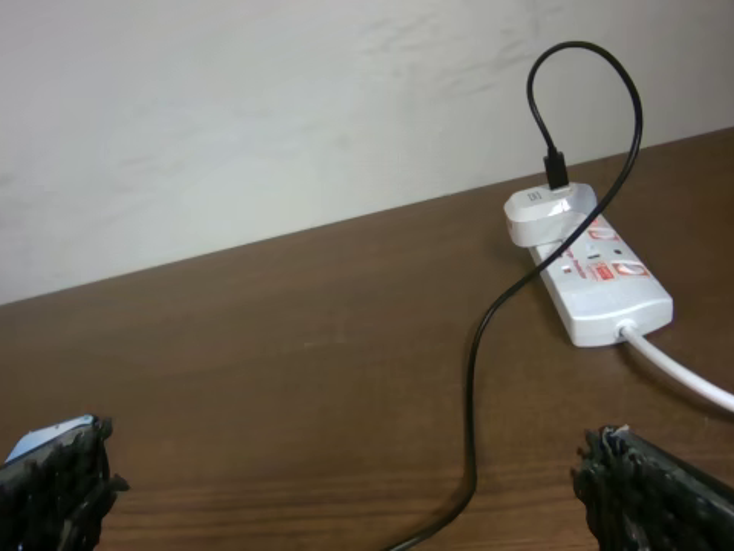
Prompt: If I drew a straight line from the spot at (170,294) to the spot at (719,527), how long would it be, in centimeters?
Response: about 60.7 centimeters

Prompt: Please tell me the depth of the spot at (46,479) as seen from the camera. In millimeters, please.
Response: about 74 millimeters

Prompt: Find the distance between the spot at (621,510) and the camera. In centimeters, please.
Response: about 8.4 centimeters

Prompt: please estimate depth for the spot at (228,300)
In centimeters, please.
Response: about 54.1 centimeters

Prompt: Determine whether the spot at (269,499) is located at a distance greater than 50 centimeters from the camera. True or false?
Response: false

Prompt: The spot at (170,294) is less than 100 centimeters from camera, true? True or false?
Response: true

